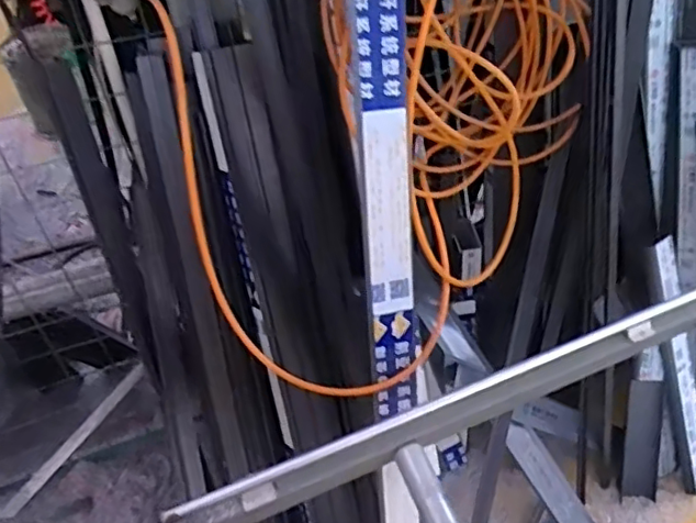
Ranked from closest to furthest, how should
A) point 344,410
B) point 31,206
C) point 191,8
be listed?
point 191,8 → point 344,410 → point 31,206

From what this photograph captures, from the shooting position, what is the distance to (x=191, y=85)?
98.3 centimetres

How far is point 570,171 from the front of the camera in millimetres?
1196

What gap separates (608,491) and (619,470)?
0.201 ft

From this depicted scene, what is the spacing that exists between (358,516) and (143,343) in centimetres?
55.4

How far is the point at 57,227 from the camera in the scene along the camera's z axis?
7.857 ft

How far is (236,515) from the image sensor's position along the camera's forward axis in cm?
80.1

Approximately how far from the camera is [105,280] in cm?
131.7

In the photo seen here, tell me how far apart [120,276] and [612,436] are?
1092 mm

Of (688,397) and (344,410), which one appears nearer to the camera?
(344,410)

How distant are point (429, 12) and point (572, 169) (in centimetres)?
49.8

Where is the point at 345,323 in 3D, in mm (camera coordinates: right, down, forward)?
(-3, 117, 1265)

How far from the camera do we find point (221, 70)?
0.992m

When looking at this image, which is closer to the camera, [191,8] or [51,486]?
[191,8]

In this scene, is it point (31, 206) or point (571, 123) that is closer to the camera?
point (571, 123)

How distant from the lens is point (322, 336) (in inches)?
49.21

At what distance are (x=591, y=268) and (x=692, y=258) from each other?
246 mm

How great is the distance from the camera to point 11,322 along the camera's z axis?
1.267 metres

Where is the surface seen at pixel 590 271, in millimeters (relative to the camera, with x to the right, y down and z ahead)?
(491, 21, 1294)

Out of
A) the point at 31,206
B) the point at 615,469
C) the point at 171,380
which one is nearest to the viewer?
the point at 171,380

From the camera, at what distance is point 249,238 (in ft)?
3.667

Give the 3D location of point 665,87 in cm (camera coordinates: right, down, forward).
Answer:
(61.8, -33.9, 121.3)

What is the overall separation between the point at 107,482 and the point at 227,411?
489 mm
